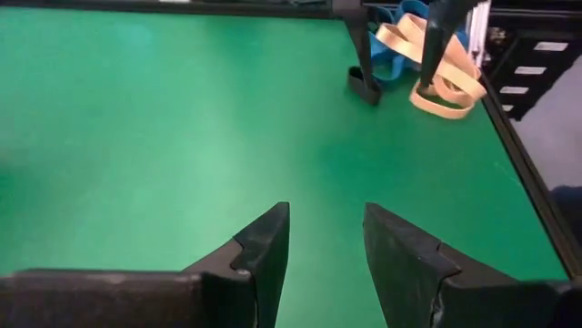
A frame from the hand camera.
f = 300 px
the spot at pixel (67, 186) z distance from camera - 27 cm.
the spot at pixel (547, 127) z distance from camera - 140 cm.
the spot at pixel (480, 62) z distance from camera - 39 cm.
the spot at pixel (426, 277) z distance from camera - 6 cm.
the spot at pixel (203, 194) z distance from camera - 27 cm.
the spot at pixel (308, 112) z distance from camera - 34 cm.
